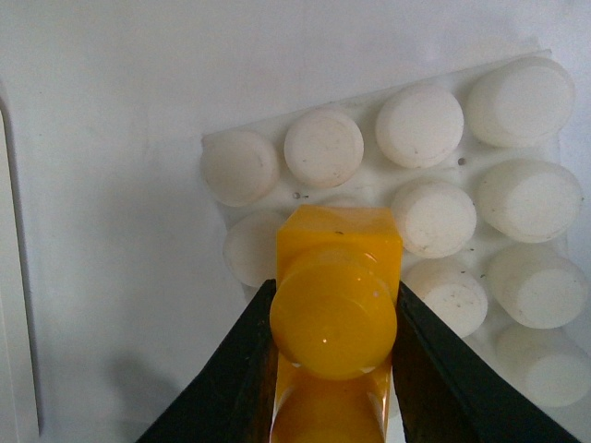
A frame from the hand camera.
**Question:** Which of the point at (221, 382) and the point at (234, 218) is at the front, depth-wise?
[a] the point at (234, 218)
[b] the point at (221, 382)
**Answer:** b

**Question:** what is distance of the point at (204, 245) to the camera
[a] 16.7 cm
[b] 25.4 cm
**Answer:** a

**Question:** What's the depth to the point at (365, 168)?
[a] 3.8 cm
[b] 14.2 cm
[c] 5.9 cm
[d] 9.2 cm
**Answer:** b

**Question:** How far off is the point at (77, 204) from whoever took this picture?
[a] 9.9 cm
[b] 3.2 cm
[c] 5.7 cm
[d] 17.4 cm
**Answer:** d

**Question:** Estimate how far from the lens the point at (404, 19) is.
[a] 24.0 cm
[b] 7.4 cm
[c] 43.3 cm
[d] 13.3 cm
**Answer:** d

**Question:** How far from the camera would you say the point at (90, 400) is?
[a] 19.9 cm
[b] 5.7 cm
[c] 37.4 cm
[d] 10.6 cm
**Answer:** a

